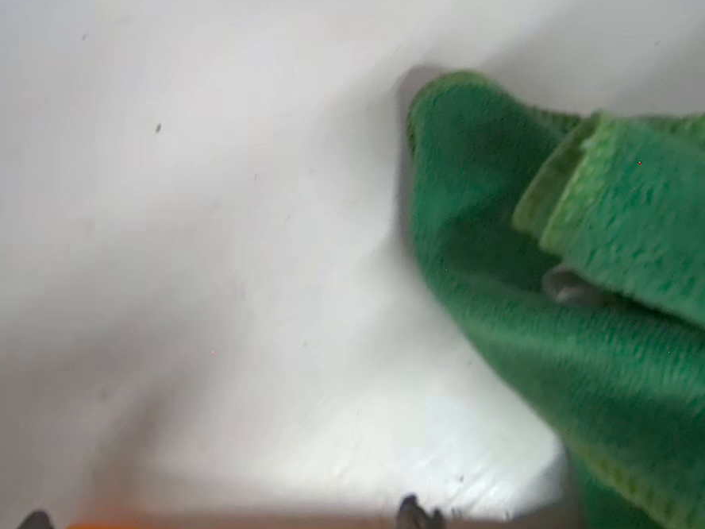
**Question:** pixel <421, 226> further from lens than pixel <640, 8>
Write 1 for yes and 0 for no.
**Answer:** 0

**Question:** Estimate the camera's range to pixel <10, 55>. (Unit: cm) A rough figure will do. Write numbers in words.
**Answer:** Fifteen centimetres

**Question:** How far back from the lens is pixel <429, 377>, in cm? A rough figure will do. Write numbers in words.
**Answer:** Eighteen centimetres

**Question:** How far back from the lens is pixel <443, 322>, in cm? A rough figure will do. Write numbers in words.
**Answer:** Eighteen centimetres

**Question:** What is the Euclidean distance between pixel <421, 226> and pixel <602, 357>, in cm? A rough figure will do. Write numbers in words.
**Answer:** Six centimetres

